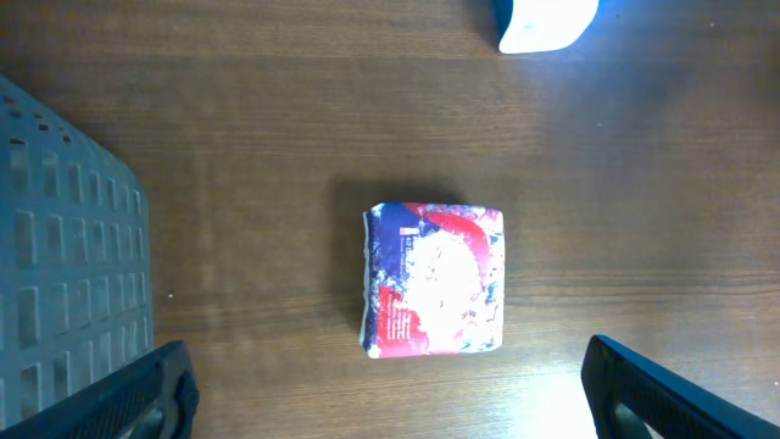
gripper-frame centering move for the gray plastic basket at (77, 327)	left by 7.2 in, down by 3.3 in
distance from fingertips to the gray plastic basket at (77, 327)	9.0 in
